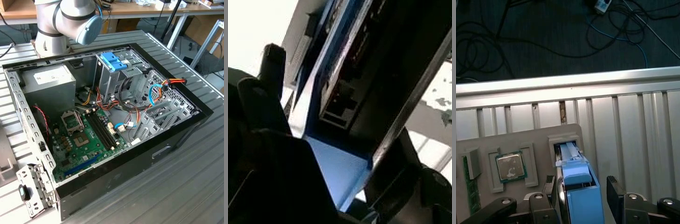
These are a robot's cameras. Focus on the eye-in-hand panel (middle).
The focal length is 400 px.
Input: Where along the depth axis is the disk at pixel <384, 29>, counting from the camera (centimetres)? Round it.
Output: 10
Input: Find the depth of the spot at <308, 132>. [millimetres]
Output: 113
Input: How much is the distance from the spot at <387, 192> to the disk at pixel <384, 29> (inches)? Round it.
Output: 2
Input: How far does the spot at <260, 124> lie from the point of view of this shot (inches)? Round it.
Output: 4
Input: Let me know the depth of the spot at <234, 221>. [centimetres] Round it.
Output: 8
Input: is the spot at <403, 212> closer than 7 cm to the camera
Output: No
